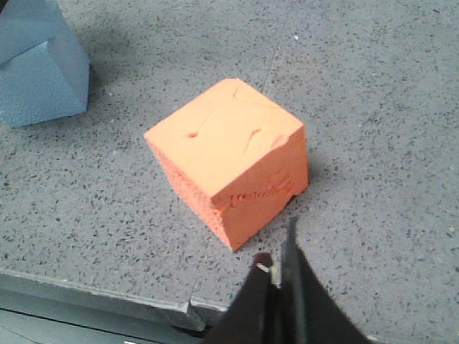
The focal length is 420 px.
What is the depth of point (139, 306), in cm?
23.6
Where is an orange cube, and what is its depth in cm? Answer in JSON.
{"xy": [229, 150], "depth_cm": 21.1}
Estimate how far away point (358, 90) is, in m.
0.310
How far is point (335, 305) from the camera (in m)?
0.085
